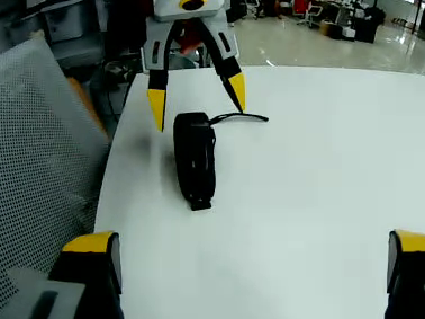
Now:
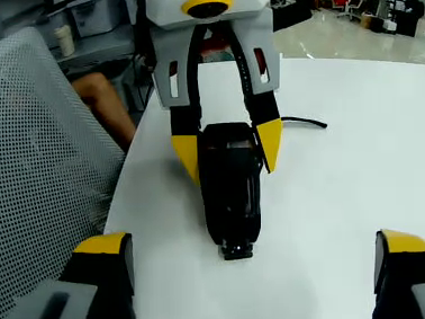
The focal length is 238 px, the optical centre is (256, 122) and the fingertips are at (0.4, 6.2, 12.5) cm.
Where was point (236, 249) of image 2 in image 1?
[199, 201]
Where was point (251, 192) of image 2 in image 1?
[207, 155]
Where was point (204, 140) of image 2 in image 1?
[176, 122]
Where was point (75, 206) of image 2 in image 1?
[64, 200]
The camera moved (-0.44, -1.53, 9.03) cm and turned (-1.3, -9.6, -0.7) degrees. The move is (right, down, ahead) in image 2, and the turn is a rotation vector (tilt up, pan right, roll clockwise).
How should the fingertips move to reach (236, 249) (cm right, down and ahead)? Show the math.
In image 1: (199, 201)
Lens distortion: too large to triangulate
Estimated depth: about 17.0 cm
Right of the camera: about -1.6 cm
Down from the camera: about 10.0 cm
From the fingertips = (right, down, depth) - fingertips = (-1.6, 10.0, 17.0) - (0.4, 6.2, 12.5) = (-2.0, 3.8, 4.5) cm
Is that point where the fingertips would close? no
